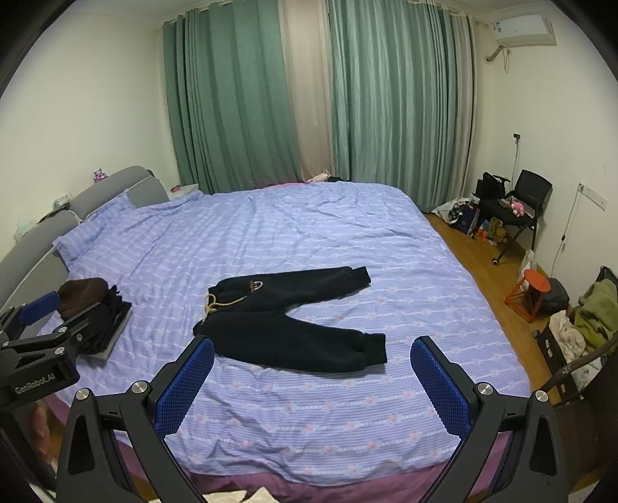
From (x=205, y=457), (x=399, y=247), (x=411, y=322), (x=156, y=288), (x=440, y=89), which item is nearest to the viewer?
(x=205, y=457)

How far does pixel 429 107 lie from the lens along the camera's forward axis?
5.866 ft

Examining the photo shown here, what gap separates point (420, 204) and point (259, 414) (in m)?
2.597

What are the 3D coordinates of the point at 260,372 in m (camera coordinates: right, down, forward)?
(-0.121, 0.250, 0.515)

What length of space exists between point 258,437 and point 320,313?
0.368 metres

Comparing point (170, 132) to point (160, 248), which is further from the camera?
point (170, 132)

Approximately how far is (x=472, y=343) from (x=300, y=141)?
2190mm

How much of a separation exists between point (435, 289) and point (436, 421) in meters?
0.448

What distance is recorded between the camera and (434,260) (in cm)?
84.6

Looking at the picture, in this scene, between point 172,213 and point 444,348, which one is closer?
point 444,348

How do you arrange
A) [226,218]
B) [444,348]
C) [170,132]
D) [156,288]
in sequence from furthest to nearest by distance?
[170,132] → [226,218] → [156,288] → [444,348]

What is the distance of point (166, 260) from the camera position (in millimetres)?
905

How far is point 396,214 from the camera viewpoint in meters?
1.181

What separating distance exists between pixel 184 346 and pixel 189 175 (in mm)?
2303

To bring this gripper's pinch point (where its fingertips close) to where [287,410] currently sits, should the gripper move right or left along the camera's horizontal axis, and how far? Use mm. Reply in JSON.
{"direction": "left", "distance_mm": 52}

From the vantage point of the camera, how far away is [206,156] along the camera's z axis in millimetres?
2116

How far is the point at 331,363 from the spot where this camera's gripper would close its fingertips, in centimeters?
41.5

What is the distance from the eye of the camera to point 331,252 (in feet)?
2.931

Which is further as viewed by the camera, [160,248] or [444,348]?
[160,248]

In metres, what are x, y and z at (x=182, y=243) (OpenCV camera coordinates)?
(-0.623, -0.104, 1.018)

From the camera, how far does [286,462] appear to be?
13.79 inches

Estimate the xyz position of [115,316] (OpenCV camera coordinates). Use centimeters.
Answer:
(-66.4, 17.0, 58.8)

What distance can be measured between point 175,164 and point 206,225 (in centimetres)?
174.1

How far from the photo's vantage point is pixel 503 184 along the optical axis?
1.658m

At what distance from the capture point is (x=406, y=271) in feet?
2.596

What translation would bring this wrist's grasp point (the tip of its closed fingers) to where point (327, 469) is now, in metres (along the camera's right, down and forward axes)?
(0.029, 0.355, 0.206)

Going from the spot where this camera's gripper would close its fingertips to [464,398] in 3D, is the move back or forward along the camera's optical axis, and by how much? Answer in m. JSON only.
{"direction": "back", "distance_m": 0.066}
